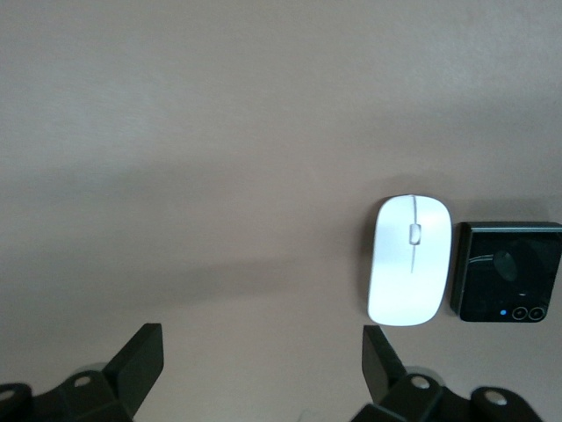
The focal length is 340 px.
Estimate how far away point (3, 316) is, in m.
0.312
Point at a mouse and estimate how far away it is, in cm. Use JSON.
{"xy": [413, 228], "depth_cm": 25.3}
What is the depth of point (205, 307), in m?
0.301
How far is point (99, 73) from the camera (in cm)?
25.1
